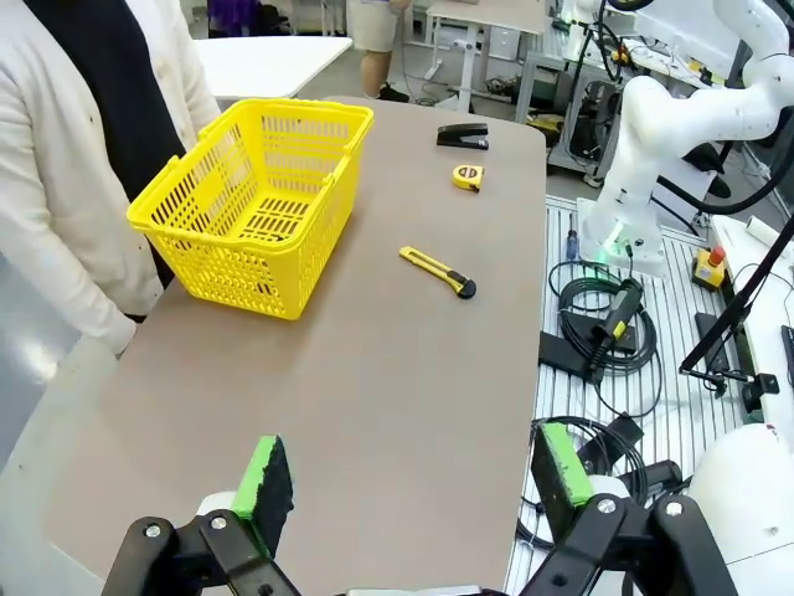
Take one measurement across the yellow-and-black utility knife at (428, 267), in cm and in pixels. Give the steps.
Actual size ~ 14.1 cm
Opposite edges: (400, 252), (474, 293)
Size in the image = sqrt((474 - 400)**2 + (293 - 252)**2) = 85 px
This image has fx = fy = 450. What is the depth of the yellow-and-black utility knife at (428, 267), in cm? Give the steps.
Depth = focal length * actual size / size in the image = 450 * 14.1 / 85 = 74.6 cm
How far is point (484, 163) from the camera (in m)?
0.933
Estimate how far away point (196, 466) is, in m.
0.503
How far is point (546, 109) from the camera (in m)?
2.734
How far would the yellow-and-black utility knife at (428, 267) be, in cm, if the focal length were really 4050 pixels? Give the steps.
Depth = focal length * actual size / size in the image = 4050 * 14.1 / 85 = 671.8 cm
